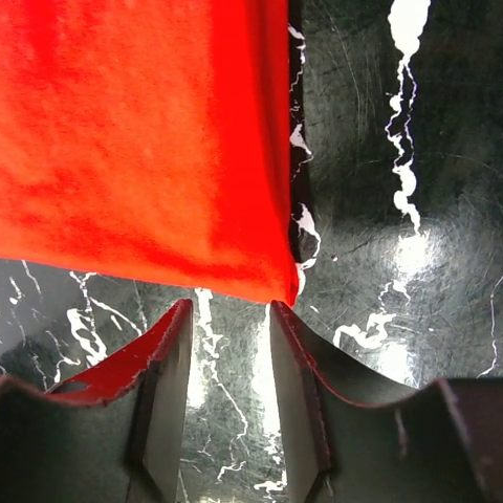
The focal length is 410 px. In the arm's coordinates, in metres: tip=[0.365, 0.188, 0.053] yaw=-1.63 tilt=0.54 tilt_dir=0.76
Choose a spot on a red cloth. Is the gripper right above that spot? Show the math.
Red cloth: pixel (106, 136)
Going straight down, the gripper lands at: (259, 269)
Gap right in the picture ≈ -0.066 m
Gap up in the picture ≈ 0.051 m
Picture right, in the arm's axes = (cos(yaw), sin(yaw)) = (cos(-1.63), sin(-1.63)) = (-0.059, -0.998)
Picture up, in the arm's axes = (-sin(yaw), cos(yaw)) = (0.998, -0.059)
Move = gap right · picture right + gap up · picture up = -0.066 · (-0.059, -0.998) + 0.051 · (0.998, -0.059) = (0.055, 0.063) m
Goal = tip + move = (0.365, 0.188) + (0.055, 0.063) = (0.420, 0.251) m
Distance to move = √(0.055² + 0.063²) = 0.084 m
Lined up (within 0.02 m)? 0.084 ≥ 0.02, so no
